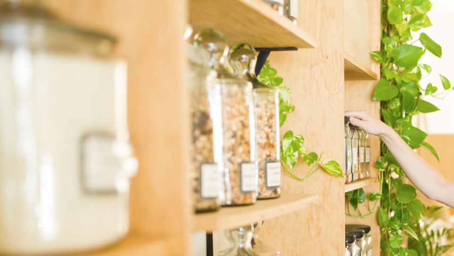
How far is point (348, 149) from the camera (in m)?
1.829
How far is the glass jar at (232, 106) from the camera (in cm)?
94.3
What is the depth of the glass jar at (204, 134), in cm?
82.4
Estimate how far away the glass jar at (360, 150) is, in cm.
205.5
